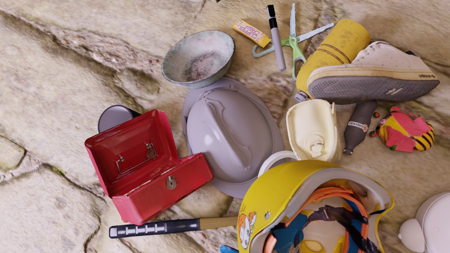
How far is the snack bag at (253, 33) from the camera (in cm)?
67.0
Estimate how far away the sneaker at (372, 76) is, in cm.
54.2
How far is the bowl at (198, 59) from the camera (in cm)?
65.6
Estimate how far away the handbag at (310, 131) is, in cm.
55.6
